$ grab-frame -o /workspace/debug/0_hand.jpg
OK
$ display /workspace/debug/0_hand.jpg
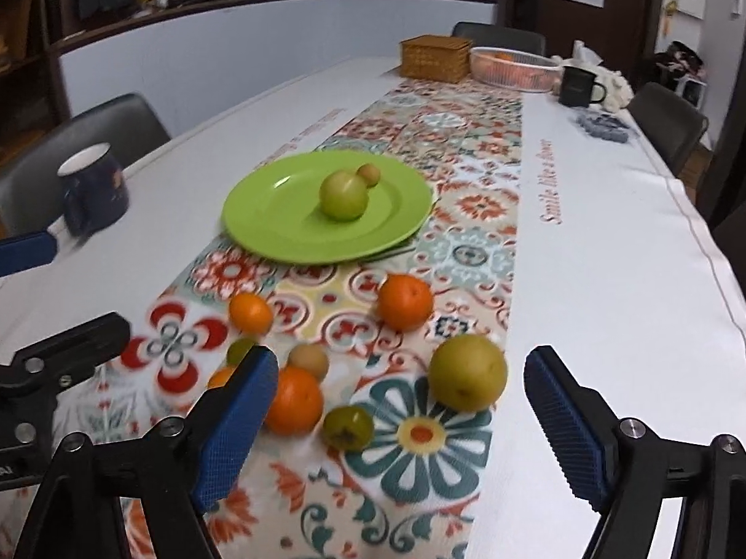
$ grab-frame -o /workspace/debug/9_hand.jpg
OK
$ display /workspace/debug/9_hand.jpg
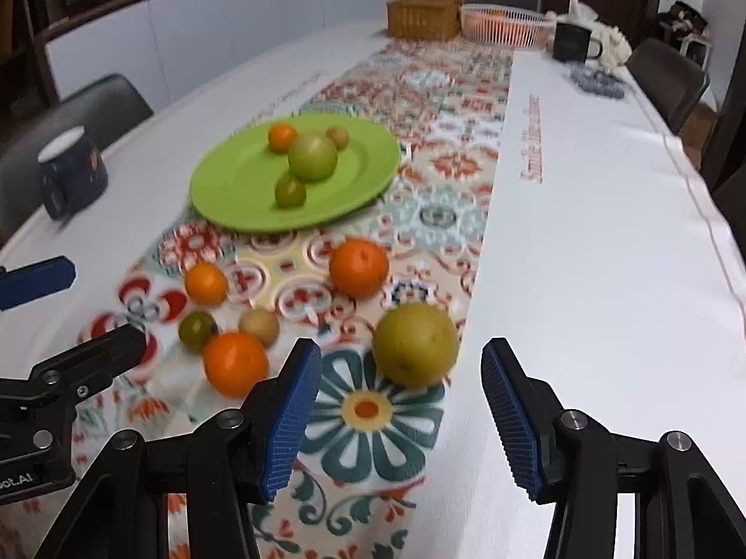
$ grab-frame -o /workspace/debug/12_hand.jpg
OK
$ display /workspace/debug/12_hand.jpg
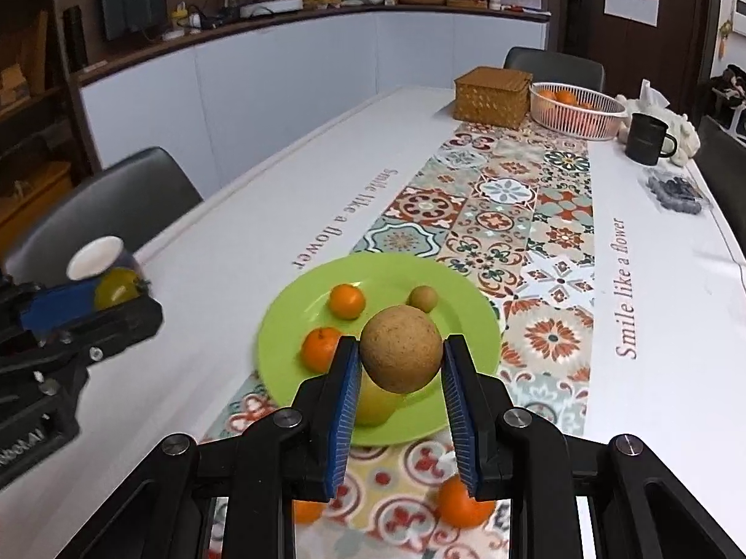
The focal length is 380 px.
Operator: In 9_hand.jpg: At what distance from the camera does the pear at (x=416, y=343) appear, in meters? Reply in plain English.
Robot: The photo places the pear at (x=416, y=343) at a depth of 0.187 m.
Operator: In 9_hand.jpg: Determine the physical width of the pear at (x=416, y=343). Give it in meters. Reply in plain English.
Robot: Width-wise, the pear at (x=416, y=343) comes in at 0.047 m.
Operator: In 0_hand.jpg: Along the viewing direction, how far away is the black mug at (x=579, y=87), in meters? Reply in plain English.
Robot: Relative to the camera, the black mug at (x=579, y=87) sits at a depth of 0.765 m.
